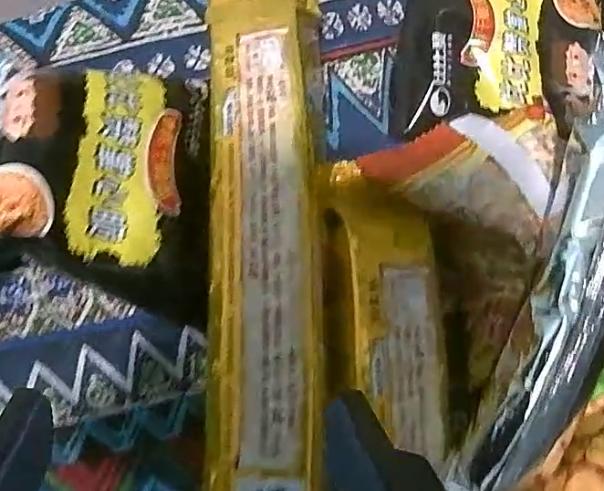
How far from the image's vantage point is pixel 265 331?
0.148 metres

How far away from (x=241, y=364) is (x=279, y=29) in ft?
0.352

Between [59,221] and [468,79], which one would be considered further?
[468,79]

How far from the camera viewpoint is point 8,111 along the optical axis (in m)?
0.133

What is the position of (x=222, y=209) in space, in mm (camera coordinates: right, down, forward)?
(-23, -10, 161)

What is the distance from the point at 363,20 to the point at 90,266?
150mm

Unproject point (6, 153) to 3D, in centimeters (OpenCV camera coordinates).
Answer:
(-7.6, -2.5, 13.1)

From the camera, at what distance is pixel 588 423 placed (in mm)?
153

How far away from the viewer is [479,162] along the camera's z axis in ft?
0.552

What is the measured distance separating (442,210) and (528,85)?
73mm

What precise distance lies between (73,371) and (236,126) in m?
0.093

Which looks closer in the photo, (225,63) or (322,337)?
(322,337)

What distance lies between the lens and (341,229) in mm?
173

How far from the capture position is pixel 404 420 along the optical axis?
15.5 centimetres

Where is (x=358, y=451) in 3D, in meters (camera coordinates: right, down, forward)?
(0.011, 0.037, 0.096)

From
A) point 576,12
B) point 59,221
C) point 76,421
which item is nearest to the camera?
point 59,221

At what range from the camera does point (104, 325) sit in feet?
0.566

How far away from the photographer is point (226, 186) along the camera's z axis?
162 mm

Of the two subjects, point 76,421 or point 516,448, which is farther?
point 76,421

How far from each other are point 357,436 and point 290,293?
0.195ft

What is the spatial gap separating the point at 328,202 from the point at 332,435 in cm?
8.2

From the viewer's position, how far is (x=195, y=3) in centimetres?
20.7

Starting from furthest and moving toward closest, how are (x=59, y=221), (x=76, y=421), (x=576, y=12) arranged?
1. (x=576, y=12)
2. (x=76, y=421)
3. (x=59, y=221)
